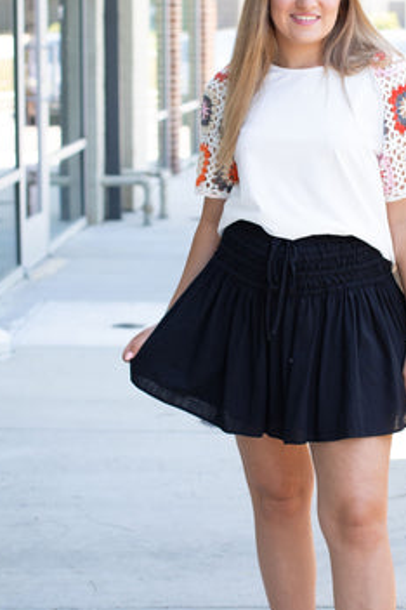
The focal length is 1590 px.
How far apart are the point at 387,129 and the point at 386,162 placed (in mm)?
72

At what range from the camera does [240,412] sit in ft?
11.4

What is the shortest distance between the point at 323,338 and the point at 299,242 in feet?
0.69

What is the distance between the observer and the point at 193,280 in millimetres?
3662

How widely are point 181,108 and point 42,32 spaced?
6.82m

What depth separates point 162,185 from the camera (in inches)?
531

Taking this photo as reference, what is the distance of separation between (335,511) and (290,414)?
249mm

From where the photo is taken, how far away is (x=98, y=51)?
42.6ft

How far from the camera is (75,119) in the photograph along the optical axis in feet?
41.4

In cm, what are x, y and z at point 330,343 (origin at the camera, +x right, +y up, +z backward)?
(27, -8, -339)

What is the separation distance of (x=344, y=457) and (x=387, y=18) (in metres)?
41.8

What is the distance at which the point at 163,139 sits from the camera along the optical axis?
1696 centimetres

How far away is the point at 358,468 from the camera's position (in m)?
3.41

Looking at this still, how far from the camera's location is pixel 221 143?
139 inches

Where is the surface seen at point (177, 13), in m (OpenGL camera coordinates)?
(-0.27, 3.14, -17.13)

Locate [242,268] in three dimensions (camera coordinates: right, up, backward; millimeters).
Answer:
(86, 80, -3514)

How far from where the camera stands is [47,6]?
37.1 feet

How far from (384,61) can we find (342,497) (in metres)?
0.95
